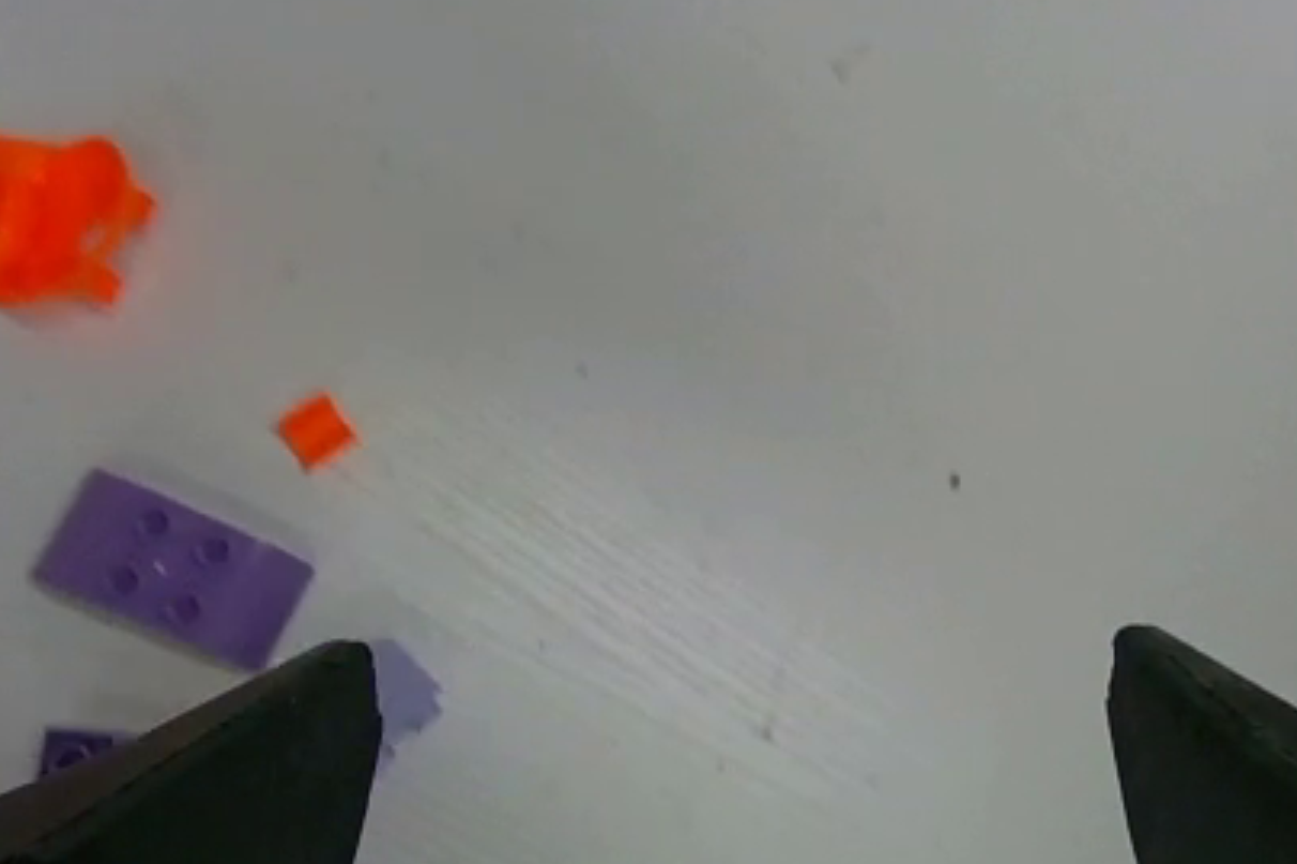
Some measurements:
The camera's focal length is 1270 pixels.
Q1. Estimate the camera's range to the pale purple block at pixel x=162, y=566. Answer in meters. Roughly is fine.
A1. That's 0.32 m.

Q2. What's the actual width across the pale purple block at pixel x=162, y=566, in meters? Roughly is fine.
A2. Somewhere near 0.03 m.

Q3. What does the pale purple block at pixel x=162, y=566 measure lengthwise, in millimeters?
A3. Roughly 60 mm.

